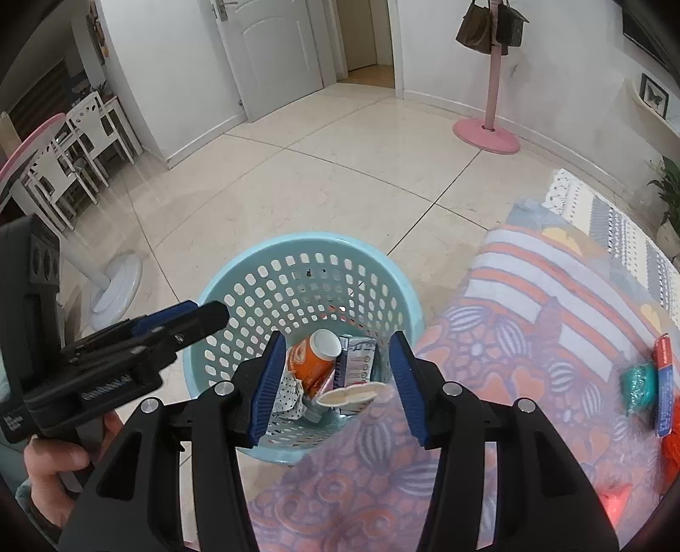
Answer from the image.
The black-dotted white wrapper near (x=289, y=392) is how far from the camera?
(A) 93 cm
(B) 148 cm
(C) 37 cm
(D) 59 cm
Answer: (C) 37 cm
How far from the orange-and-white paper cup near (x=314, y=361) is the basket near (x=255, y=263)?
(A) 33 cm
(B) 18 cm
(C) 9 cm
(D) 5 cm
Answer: (B) 18 cm
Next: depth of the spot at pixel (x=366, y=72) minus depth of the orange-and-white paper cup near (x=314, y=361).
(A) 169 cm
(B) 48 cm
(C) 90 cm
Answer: (A) 169 cm
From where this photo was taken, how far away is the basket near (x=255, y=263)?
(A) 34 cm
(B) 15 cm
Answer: (A) 34 cm
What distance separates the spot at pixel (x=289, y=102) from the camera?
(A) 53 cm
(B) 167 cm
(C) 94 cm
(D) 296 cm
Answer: (B) 167 cm
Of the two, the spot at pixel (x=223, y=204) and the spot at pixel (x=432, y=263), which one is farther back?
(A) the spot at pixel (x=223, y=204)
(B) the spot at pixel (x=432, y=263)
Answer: (A) the spot at pixel (x=223, y=204)
